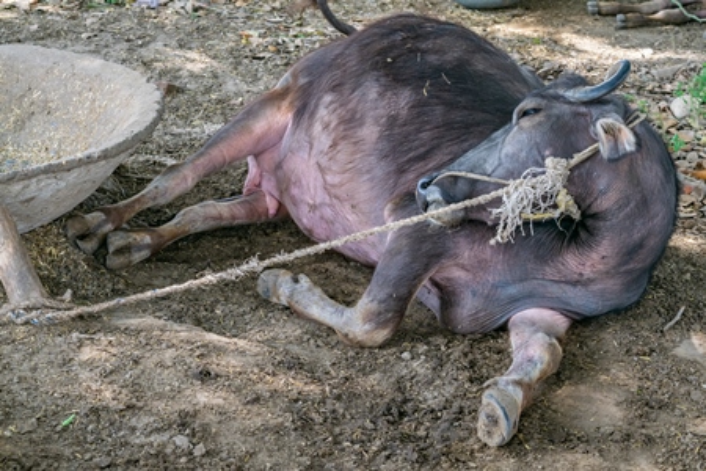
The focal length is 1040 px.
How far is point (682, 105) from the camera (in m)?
5.977
